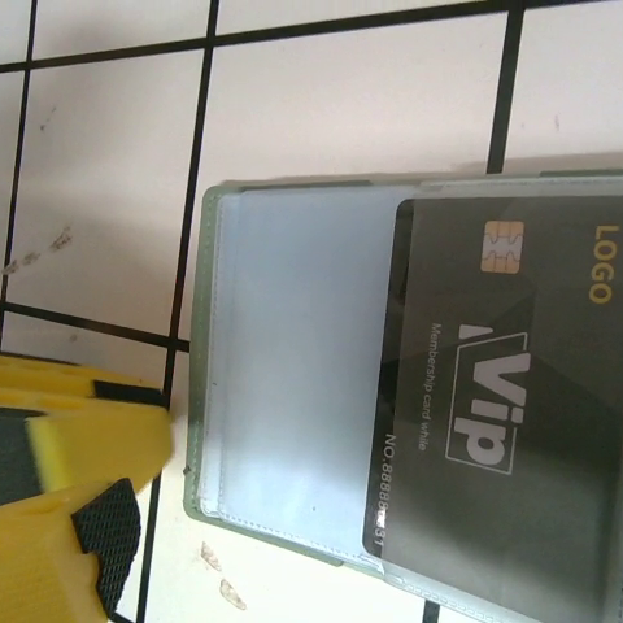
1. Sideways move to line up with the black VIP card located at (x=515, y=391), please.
Maybe 28 mm right.
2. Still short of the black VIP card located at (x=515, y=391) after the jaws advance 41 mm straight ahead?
No.
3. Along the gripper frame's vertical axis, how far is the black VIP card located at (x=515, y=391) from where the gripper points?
Jog 11 mm up.
